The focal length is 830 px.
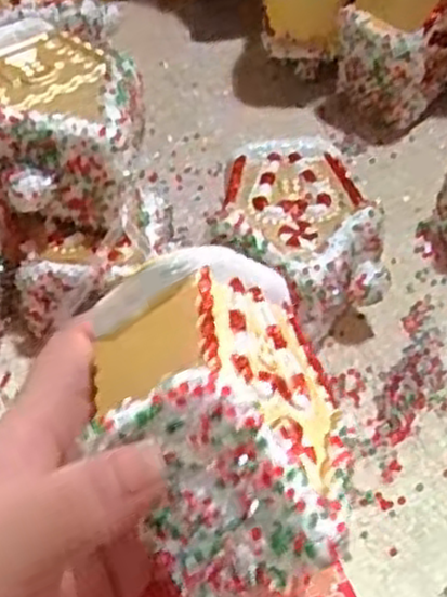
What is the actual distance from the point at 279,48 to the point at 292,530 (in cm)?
31.1

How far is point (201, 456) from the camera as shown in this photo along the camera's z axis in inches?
7.43

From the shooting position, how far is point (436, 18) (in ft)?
1.278

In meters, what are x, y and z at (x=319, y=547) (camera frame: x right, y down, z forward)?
(0.022, 0.056, 0.185)

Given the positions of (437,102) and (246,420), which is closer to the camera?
(246,420)

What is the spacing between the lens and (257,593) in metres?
0.195

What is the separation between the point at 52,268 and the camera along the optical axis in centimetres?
30.3

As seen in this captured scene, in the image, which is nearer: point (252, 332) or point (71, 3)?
point (252, 332)

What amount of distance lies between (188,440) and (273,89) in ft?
1.006

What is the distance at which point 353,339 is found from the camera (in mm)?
342

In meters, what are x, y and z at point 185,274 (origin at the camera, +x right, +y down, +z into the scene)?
(-0.010, -0.006, 0.210)

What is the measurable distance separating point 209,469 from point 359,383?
14.5 centimetres

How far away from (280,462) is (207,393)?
2.3cm

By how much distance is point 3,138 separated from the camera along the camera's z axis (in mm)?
293

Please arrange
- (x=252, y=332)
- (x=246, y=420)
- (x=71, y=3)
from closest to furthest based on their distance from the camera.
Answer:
(x=246, y=420), (x=252, y=332), (x=71, y=3)

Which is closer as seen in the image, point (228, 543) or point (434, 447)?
point (228, 543)

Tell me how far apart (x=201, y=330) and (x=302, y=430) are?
0.037m

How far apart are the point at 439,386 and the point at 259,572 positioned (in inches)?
6.08

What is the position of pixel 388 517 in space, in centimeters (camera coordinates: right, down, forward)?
(5.7, 7.5, 28.5)

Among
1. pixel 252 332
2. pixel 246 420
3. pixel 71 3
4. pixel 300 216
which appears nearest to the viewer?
pixel 246 420

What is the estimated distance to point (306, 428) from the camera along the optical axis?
0.208 meters

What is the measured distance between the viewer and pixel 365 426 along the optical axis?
1.018 ft

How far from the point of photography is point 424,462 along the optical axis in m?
0.300
